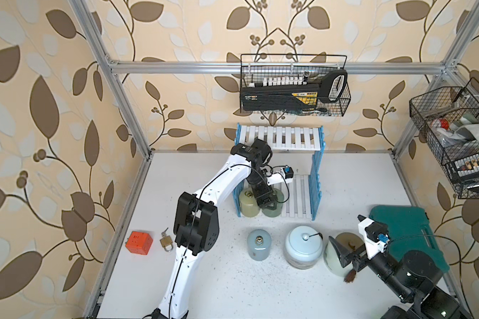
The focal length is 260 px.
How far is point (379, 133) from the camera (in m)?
1.18
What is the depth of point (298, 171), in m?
1.16
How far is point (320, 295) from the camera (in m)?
0.84
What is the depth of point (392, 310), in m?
0.69
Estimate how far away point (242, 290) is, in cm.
84.5
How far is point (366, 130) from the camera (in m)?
1.16
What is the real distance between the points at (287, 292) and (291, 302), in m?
0.03
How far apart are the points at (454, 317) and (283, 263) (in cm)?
48.5
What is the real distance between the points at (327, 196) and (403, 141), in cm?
44.9
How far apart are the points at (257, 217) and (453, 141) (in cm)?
66.4
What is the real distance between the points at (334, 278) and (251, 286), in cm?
27.1
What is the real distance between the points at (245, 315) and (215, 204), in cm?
41.7
